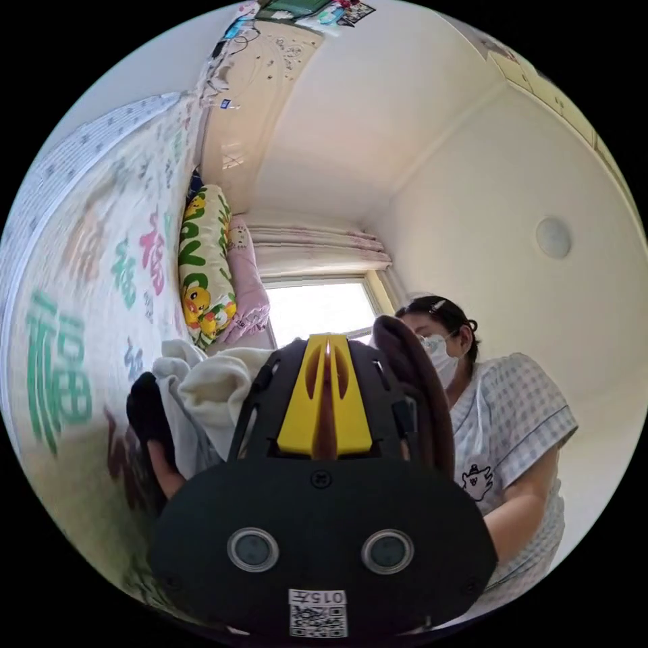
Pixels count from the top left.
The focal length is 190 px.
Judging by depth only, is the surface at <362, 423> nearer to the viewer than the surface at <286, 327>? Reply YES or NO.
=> YES
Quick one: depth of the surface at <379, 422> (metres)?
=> roughly 0.07 metres
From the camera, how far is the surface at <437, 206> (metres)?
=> roughly 1.73 metres
